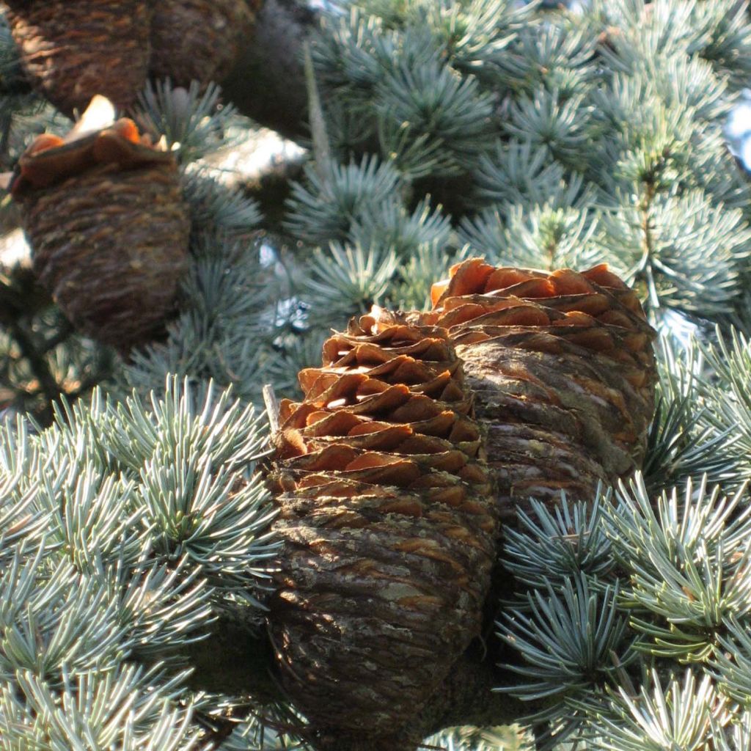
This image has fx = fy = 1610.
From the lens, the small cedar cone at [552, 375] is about 12.6 in away.
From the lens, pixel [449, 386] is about 11.7 in away.
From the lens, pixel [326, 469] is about 11.5 in away.
